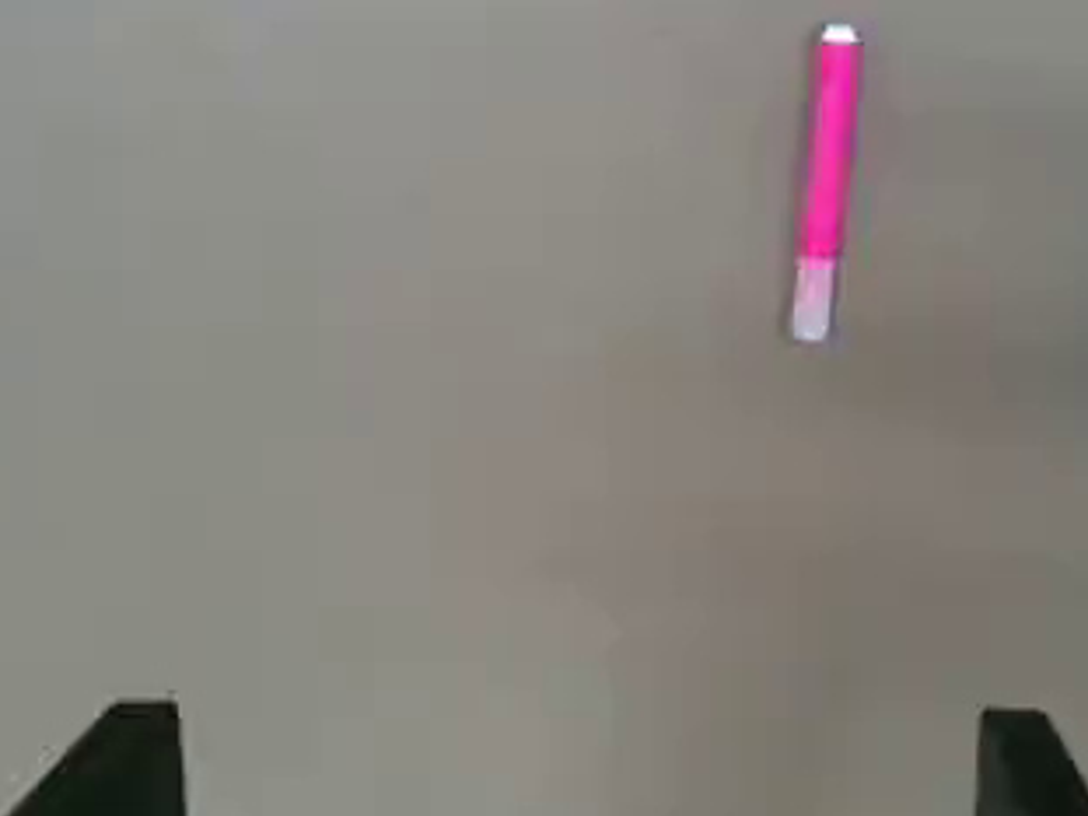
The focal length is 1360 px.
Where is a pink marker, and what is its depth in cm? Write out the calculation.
Pixel: (823, 183)
Opposite edges: (812, 342), (839, 25)
Apparent size = √((839 − 812)² + (342 − 25)²) = 318 px
True size ≈ 13.4 cm
Distance = focal length × true size ÷ apparent size = 1360 × 13.4 ÷ 318 = 57.3 cm
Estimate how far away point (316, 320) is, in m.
0.597
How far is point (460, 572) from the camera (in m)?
0.626
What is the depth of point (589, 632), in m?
0.633
